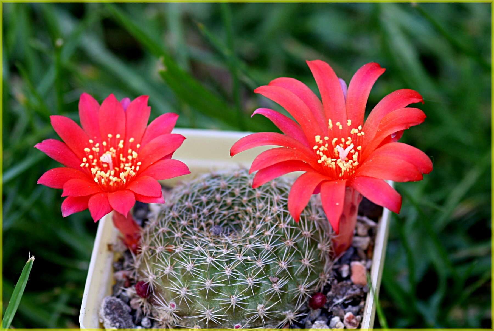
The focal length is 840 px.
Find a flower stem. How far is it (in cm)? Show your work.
Position in the image: (347, 222)
Endpoints: (338, 256), (354, 190)
Size in pixels = √((354 - 338)² + (256 - 190)²) = 68 px
Physical size ≈ 1.4 cm
Depth = focal length · physical size / size in pixels = 840 · 1.4 / 68 = 17.3 cm
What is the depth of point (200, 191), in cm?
17.3
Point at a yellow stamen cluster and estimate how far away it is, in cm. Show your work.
Position in the image: (111, 162)
Endpoints: (84, 151), (137, 171)
Size in pixels = √((137 - 84)² + (171 - 151)²) = 57 px
Physical size ≈ 1.1 cm
Depth = focal length · physical size / size in pixels = 840 · 1.1 / 57 = 16.2 cm
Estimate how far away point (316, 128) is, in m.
0.16
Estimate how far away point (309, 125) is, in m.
0.16
